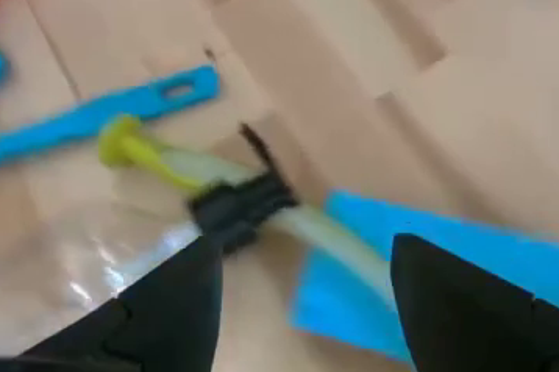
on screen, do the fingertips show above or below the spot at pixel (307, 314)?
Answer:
above
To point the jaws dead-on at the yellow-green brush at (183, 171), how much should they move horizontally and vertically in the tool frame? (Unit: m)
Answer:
left by 0.051, then down by 0.030
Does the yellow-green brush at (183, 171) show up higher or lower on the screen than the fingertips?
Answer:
higher
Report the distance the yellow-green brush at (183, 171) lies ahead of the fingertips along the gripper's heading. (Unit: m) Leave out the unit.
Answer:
0.140
